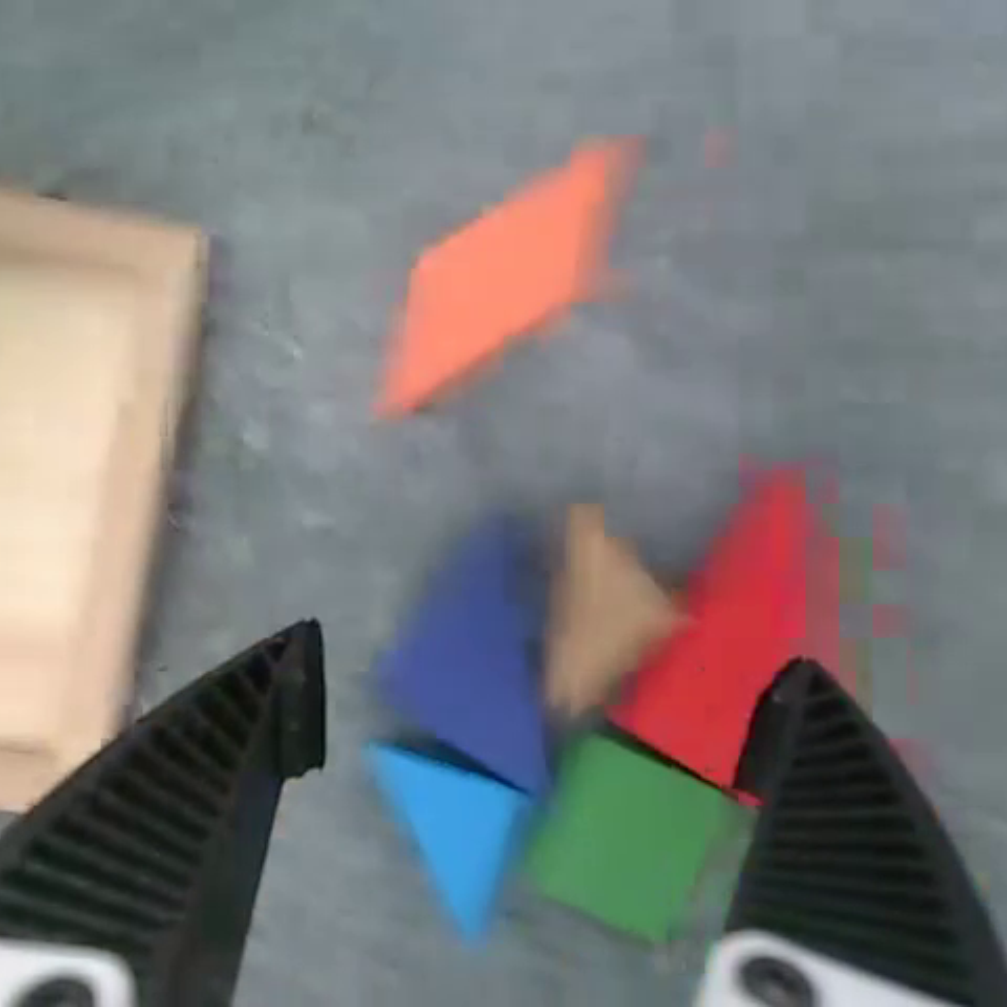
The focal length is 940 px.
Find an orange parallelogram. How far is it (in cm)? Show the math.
Position in the image: (506, 275)
Opposite edges: (470, 223), (540, 325)
Size in the image = √((540 - 470)² + (325 - 223)²) = 124 px
Actual size ≈ 2.6 cm
Depth = focal length × actual size / size in the image = 940 × 2.6 / 124 = 19.7 cm
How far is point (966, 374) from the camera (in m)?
0.214
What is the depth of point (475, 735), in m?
0.195
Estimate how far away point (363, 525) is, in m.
0.200
